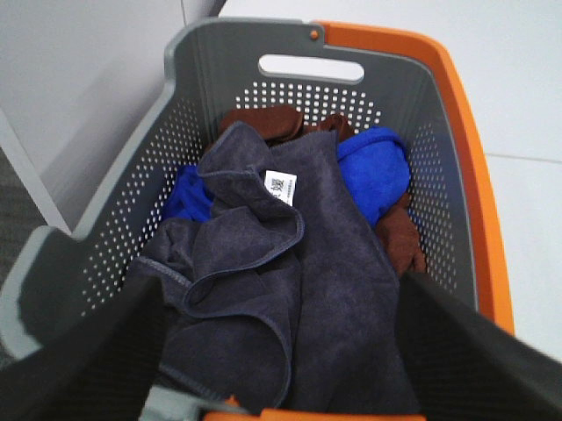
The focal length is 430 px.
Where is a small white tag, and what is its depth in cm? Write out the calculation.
Pixel: (279, 186)
Endpoints: (277, 198), (281, 173)
Size in the image = √((281 − 277)² + (198 − 173)²) = 25 px
Real size ≈ 2.2 cm
Distance from the camera = focal length × real size ÷ size in the image = 430 × 2.2 ÷ 25 = 37.8 cm
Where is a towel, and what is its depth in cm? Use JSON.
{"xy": [290, 264], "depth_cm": 34.9}
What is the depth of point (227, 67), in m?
0.48
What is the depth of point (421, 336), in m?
0.10
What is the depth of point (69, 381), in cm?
7.0
